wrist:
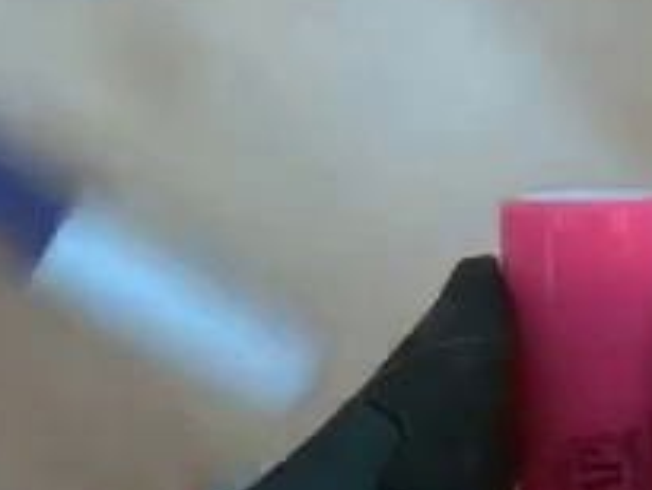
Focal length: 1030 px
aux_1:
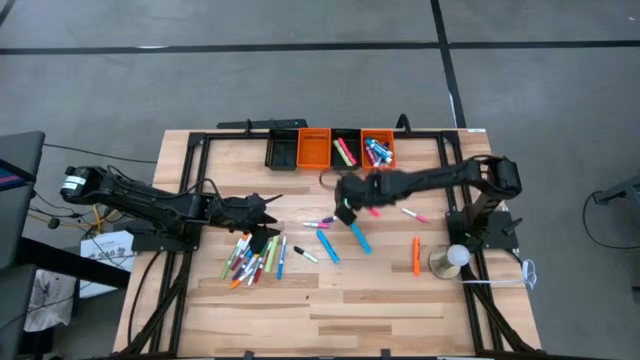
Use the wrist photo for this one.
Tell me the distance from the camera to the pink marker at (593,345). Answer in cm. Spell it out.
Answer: Nine centimetres
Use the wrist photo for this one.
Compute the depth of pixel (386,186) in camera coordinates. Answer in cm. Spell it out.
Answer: Twenty centimetres
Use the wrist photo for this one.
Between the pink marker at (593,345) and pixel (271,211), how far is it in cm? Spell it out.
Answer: Eleven centimetres
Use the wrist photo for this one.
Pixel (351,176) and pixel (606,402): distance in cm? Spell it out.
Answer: Eleven centimetres
